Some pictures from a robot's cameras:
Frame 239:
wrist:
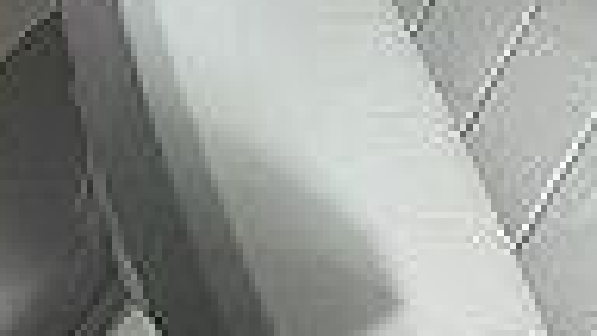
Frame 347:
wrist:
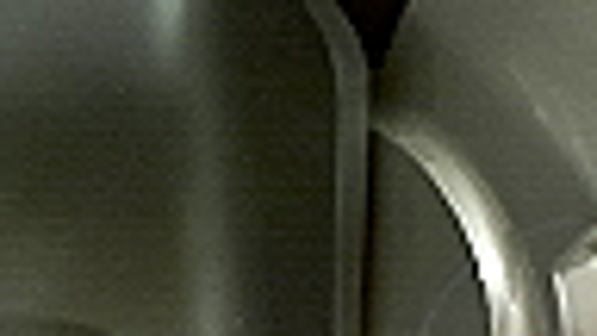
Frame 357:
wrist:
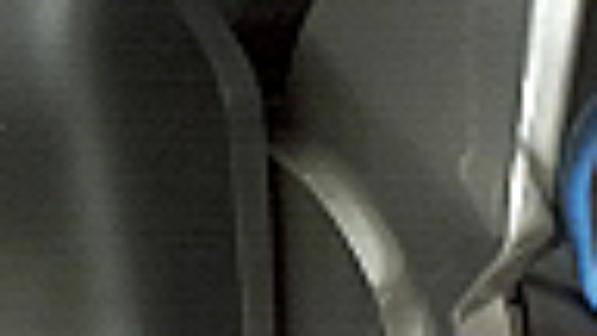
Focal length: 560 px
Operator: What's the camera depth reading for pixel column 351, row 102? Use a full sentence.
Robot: In this image, the depth of pixel column 351, row 102 is roughly 13.7 centimeters.
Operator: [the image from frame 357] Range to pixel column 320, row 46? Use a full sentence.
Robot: From the lens, pixel column 320, row 46 is about 14.1 centimeters away.
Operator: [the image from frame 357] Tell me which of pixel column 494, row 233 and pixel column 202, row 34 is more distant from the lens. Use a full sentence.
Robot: Of pixel column 494, row 233 and pixel column 202, row 34, the camera is farther from pixel column 202, row 34.
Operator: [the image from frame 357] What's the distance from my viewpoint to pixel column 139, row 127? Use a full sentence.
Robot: The camera sees pixel column 139, row 127 at a depth of 15.6 centimeters.
